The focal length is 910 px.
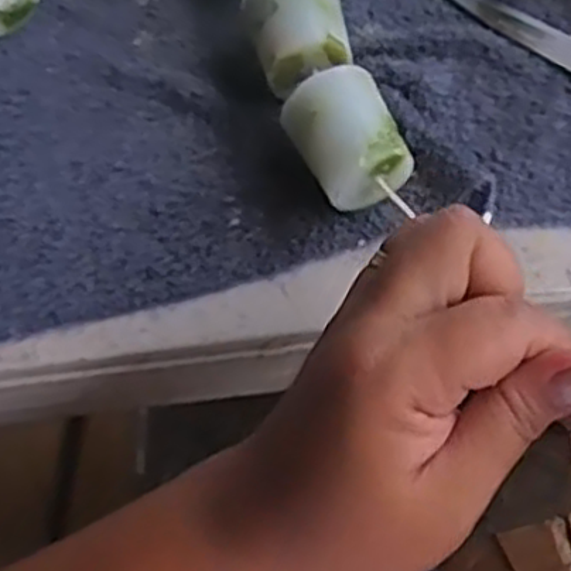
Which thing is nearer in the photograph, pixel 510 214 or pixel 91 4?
pixel 510 214

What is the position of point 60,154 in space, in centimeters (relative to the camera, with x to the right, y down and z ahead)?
(-8.9, -5.2, 37.4)

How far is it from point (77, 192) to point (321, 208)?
0.10 meters

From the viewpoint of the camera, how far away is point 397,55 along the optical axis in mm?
382

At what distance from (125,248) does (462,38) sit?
0.17 m

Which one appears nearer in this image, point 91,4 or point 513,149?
point 513,149

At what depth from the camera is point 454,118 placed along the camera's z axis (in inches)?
14.42

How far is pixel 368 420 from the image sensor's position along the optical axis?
22.7cm

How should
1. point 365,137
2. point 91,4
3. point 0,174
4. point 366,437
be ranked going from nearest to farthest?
point 366,437
point 365,137
point 0,174
point 91,4

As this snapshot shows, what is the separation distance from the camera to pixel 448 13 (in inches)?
15.49

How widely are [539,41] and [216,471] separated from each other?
0.758 ft

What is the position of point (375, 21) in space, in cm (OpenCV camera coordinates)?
(3.9, -11.4, 39.5)

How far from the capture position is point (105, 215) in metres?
0.36

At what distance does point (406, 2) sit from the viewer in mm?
399

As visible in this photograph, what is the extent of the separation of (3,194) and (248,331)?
0.363 ft

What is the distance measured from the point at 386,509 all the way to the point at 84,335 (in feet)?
0.51

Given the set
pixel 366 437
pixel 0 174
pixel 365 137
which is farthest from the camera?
pixel 0 174

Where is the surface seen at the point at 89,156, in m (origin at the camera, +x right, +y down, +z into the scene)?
(-0.077, -0.051, 0.373)

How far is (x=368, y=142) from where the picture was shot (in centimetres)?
32.7

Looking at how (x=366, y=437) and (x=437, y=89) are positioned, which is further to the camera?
(x=437, y=89)

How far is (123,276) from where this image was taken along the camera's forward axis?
34.8 cm

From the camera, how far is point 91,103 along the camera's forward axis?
0.38m
